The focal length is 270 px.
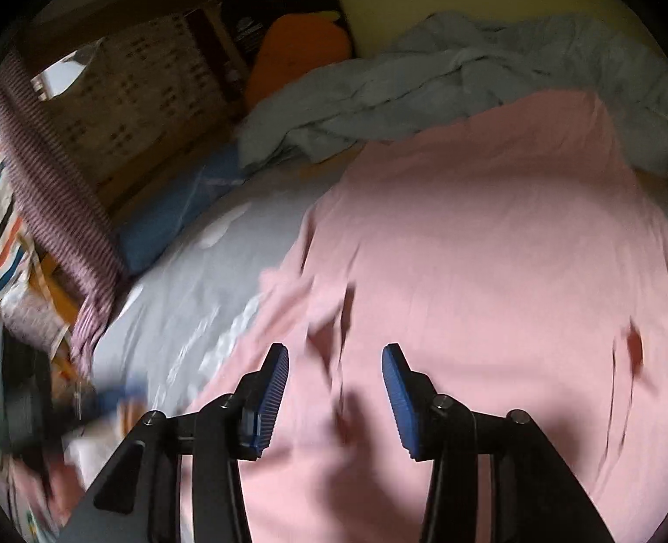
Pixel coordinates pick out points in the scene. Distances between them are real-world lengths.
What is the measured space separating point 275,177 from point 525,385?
0.574 meters

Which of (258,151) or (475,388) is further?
(258,151)

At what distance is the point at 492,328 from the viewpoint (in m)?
0.146

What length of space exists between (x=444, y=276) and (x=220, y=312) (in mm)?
225

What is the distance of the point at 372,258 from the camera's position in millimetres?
240

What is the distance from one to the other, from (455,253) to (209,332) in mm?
247

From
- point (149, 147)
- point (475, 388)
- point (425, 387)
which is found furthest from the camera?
point (149, 147)

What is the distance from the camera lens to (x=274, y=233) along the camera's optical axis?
1.162 ft

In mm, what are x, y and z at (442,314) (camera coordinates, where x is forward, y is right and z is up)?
(170, 74, -29)

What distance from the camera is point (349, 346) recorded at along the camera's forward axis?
0.581 ft

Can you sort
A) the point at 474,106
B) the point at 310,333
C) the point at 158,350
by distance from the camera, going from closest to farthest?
the point at 310,333, the point at 158,350, the point at 474,106

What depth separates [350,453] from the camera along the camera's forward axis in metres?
0.125

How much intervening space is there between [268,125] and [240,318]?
21.35 inches

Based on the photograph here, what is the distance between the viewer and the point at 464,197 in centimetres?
25.8

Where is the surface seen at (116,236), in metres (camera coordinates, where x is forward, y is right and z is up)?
(0.449, -0.489, 0.083)

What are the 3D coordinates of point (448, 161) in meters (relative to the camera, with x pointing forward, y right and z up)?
(0.332, 0.162, 0.158)

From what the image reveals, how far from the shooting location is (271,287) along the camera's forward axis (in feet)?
0.731

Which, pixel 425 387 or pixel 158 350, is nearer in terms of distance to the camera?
pixel 425 387

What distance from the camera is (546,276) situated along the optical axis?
0.151m

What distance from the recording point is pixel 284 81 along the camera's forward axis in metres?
0.727

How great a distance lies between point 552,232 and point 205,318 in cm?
35.8

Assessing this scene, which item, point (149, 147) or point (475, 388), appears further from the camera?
point (149, 147)

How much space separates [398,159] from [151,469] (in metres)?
0.437
